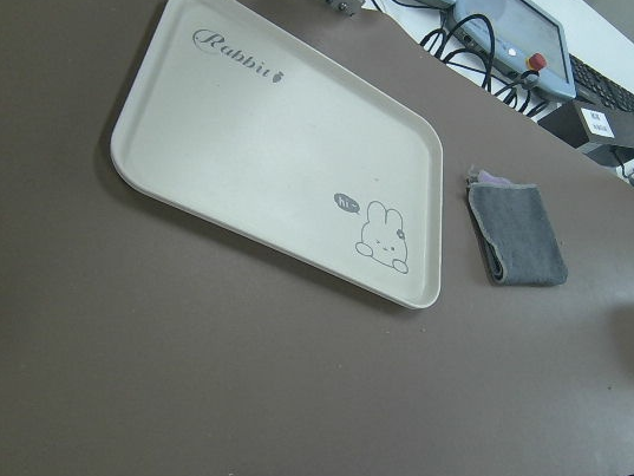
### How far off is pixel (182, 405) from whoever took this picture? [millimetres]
339

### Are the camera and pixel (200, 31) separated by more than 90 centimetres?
Nope.

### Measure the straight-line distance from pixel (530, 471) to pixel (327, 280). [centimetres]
25.7

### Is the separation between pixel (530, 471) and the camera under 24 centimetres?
Nope.

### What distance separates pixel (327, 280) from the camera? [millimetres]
445

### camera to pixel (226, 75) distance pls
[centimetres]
46.6

